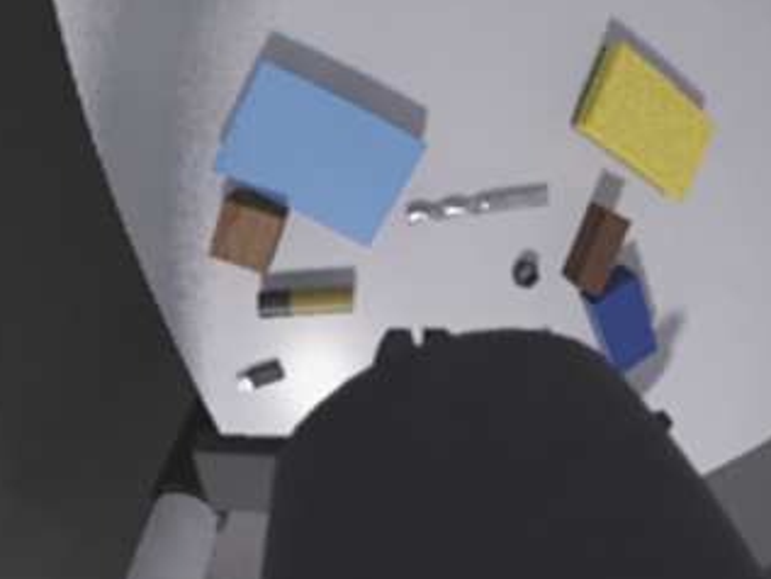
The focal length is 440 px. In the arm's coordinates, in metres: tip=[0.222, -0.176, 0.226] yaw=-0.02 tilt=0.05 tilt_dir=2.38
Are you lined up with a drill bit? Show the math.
Drill bit: pixel (482, 208)
Going straight down, the gripper lands at: (381, 218)
Error right in the image ≈ 0.073 m
Error up in the image ≈ 0.005 m
Image right, in the arm's axes = (cos(yaw), sin(yaw)) = (cos(-0.02), sin(-0.02)) = (1.000, -0.020)
Image up, in the arm's axes = (-sin(yaw), cos(yaw)) = (0.020, 1.000)
Move = error right × image right + error up × image up = 0.073 × (1.000, -0.020) + 0.005 × (0.020, 1.000) = (0.073, 0.004) m
Target = tip + move = (0.222, -0.176) + (0.073, 0.004) = (0.295, -0.172) m
Length of the move = √(0.073² + 0.004²) = 0.073 m
Lined up (within 0.02 m)? 0.073 ≥ 0.02, so no
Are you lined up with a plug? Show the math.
Plug: pixel (261, 375)
Going straight down, the gripper lands at: (381, 218)
Error right in the image ≈ -0.090 m
Error up in the image ≈ -0.136 m
Image right, in the arm's axes = (cos(yaw), sin(yaw)) = (cos(-0.02), sin(-0.02)) = (1.000, -0.020)
Image up, in the arm's axes = (-sin(yaw), cos(yaw)) = (0.020, 1.000)
Move = error right × image right + error up × image up = -0.090 × (1.000, -0.020) + (-0.136) × (0.020, 1.000) = (-0.093, -0.134) m
Target = tip + move = (0.222, -0.176) + (-0.093, -0.134) = (0.129, -0.310) m
Length of the move = √((-0.093)² + (-0.134)²) = 0.163 m
Lined up (within 0.02 m)? 0.163 ≥ 0.02, so no
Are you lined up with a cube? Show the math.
Cube: pixel (249, 229)
Going straight down, the gripper lands at: (381, 218)
Error right in the image ≈ -0.083 m
Error up in the image ≈ -0.005 m
Image right, in the arm's axes = (cos(yaw), sin(yaw)) = (cos(-0.02), sin(-0.02)) = (1.000, -0.020)
Image up, in the arm's axes = (-sin(yaw), cos(yaw)) = (0.020, 1.000)
Move = error right × image right + error up × image up = -0.083 × (1.000, -0.020) + (-0.005) × (0.020, 1.000) = (-0.083, -0.003) m
Target = tip + move = (0.222, -0.176) + (-0.083, -0.003) = (0.139, -0.179) m
Length of the move = √((-0.083)² + (-0.003)²) = 0.083 m
Lined up (within 0.02 m)? 0.083 ≥ 0.02, so no
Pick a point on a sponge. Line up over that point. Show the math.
Sponge: pixel (643, 120)
Going straight down, the gripper lands at: (381, 218)
Error right in the image ≈ 0.187 m
Error up in the image ≈ 0.085 m
Image right, in the arm's axes = (cos(yaw), sin(yaw)) = (cos(-0.02), sin(-0.02)) = (1.000, -0.020)
Image up, in the arm's axes = (-sin(yaw), cos(yaw)) = (0.020, 1.000)
Move = error right × image right + error up × image up = 0.187 × (1.000, -0.020) + 0.085 × (0.020, 1.000) = (0.189, 0.081) m
Target = tip + move = (0.222, -0.176) + (0.189, 0.081) = (0.411, -0.095) m
Length of the move = √(0.189² + 0.081²) = 0.206 m
Lined up to begin with (within 0.02 m)? 0.206 ≥ 0.02, so no
